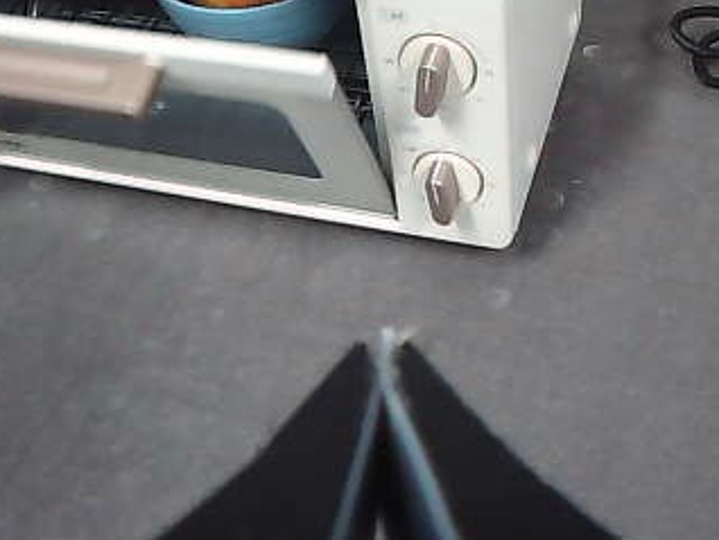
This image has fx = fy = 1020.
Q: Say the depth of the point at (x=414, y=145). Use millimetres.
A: 505
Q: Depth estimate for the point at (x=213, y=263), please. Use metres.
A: 0.602
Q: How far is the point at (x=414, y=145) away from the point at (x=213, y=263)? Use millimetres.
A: 160
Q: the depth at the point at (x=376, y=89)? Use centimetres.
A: 48.3
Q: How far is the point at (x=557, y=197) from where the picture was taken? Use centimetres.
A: 60.4
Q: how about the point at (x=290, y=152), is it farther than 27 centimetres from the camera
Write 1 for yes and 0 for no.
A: 1
